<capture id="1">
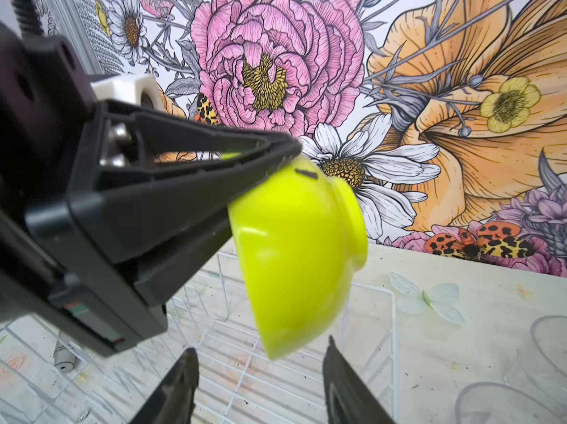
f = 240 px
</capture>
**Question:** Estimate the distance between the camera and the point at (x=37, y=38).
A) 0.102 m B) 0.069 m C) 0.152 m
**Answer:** B

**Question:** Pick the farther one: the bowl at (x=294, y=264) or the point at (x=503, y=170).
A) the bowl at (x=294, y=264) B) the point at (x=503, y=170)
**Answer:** B

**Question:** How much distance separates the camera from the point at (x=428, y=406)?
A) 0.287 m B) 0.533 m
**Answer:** A

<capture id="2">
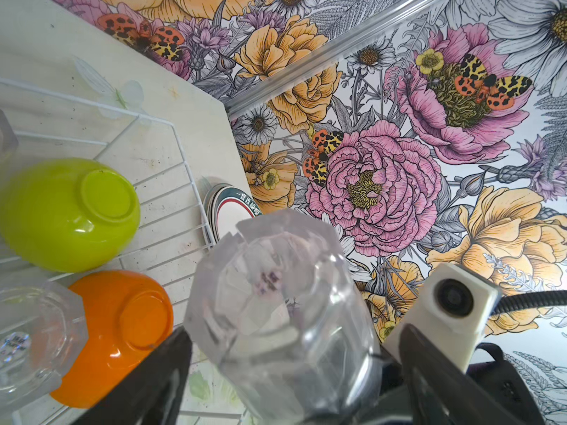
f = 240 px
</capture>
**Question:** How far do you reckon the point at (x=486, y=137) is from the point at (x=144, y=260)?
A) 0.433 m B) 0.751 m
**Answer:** B

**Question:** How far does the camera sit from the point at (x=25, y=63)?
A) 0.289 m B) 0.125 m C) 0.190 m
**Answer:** A

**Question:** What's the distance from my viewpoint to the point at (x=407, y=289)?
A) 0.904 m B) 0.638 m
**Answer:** B

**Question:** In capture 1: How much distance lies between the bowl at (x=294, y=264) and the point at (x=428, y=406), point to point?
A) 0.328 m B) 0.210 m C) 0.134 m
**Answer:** A

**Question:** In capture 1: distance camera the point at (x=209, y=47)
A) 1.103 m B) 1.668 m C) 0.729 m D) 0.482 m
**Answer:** D

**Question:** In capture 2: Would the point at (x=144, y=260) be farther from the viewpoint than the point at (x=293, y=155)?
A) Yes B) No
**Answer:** B

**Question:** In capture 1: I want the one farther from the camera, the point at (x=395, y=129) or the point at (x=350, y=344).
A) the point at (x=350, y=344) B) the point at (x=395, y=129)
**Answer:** B

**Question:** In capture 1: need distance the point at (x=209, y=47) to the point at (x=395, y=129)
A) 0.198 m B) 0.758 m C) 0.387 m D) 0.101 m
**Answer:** C

